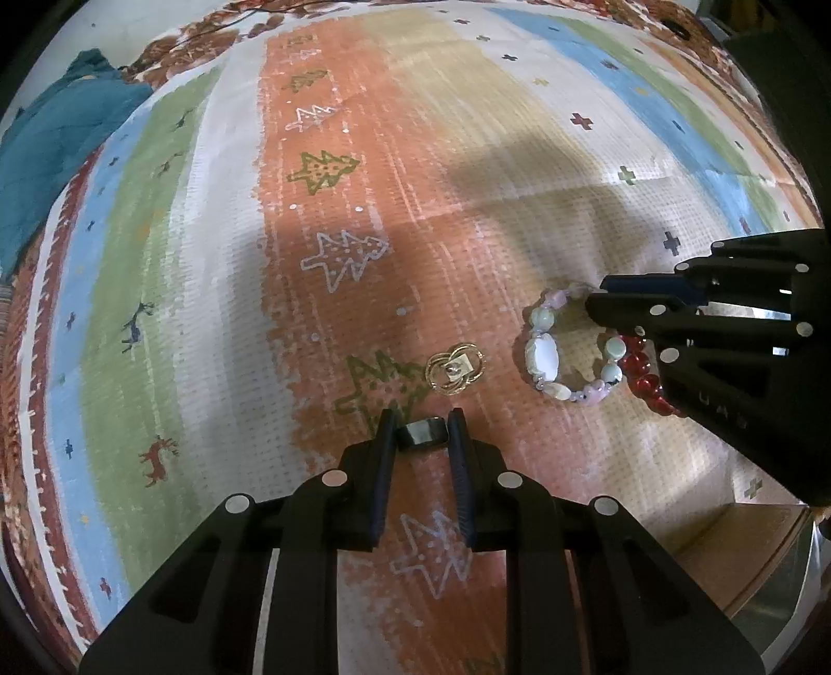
Query: Sanity check: how long is the gold looped brooch really?
Result: 2.5 centimeters.
Query: Please compare the striped rug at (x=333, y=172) and the gold looped brooch and say which is nearer to the camera.
Result: The gold looped brooch.
Query: 3 centimeters wide hole, the gold looped brooch pass or not
Answer yes or no.
Result: Yes.
Query: distance the gold looped brooch at (x=456, y=369) and the striped rug
Result: 13.1 centimeters.
